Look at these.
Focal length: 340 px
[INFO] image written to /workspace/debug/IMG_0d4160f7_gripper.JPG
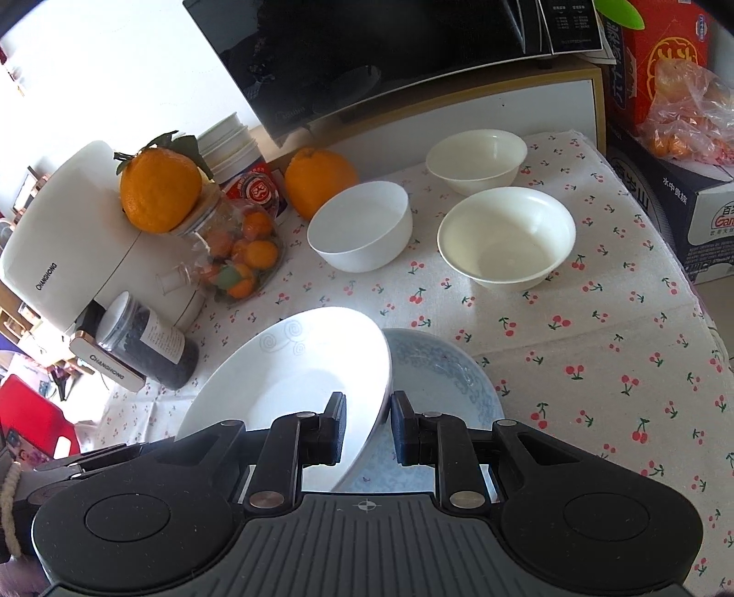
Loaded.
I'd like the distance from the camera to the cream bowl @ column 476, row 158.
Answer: 0.365 m
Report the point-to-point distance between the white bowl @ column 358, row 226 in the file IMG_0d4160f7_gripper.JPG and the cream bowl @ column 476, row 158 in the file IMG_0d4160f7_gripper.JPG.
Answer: 0.166 m
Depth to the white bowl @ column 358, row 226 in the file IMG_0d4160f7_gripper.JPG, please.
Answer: 0.379 m
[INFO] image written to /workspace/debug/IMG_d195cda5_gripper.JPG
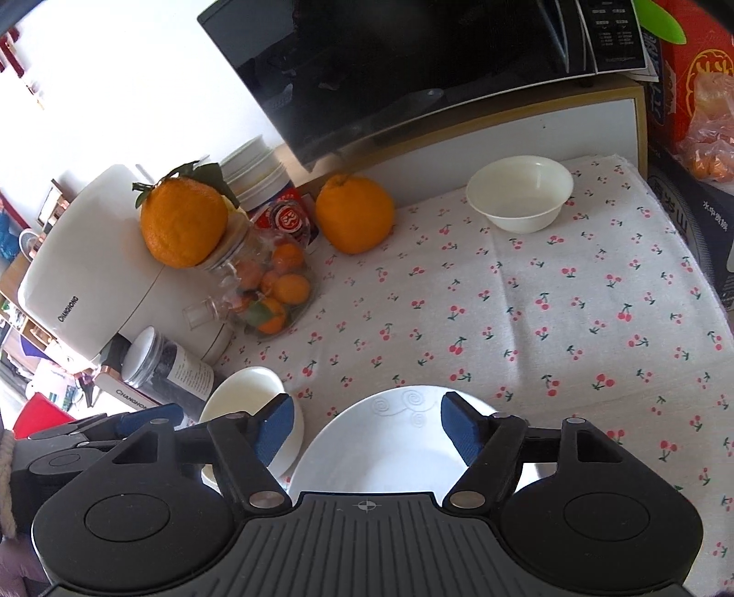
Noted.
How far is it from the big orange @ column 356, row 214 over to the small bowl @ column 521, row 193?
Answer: 0.191 m
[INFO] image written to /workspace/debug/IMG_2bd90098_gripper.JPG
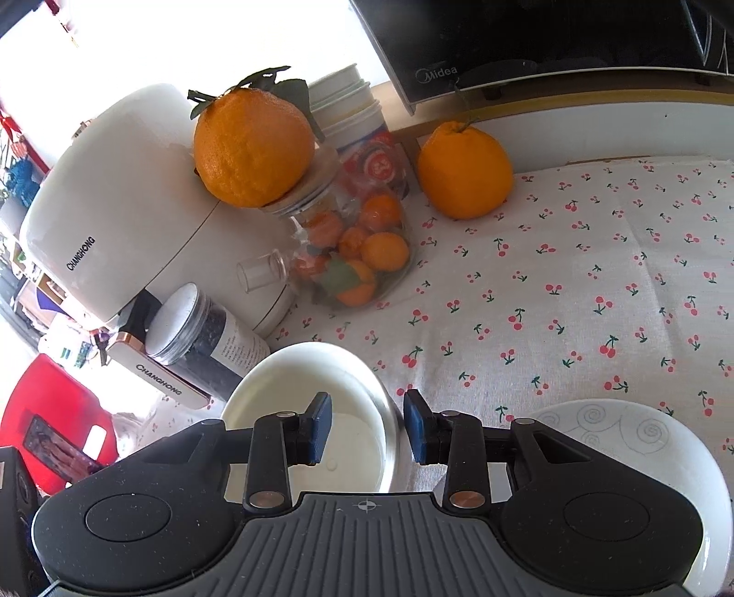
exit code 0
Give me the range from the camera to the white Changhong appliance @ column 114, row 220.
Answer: 0.224 m
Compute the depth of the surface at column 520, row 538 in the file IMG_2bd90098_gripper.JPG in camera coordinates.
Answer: 0.044 m
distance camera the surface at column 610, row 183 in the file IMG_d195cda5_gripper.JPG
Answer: 0.296 m
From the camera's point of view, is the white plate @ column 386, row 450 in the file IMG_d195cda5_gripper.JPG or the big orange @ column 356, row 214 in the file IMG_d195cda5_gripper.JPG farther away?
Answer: the big orange
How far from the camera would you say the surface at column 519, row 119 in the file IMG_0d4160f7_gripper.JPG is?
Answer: 0.384 m
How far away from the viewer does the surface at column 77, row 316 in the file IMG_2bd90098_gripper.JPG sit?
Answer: 1.185 m
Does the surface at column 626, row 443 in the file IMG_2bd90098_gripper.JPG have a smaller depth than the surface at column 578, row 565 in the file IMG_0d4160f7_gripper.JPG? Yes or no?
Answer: no
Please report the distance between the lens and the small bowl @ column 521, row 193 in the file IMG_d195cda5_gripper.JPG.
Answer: 0.343 m
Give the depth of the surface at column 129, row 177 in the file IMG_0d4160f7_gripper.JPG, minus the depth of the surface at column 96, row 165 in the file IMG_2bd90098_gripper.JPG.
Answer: 0.080 m
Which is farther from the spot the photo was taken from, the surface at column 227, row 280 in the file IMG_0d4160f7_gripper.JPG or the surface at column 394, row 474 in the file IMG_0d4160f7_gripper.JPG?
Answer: the surface at column 227, row 280 in the file IMG_0d4160f7_gripper.JPG
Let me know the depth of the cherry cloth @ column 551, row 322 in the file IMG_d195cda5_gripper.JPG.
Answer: 0.255 m
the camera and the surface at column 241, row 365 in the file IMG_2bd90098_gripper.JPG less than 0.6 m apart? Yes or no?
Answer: yes
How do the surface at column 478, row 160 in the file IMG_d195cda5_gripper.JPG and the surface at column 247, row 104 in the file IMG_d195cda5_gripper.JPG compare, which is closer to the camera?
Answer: the surface at column 478, row 160 in the file IMG_d195cda5_gripper.JPG
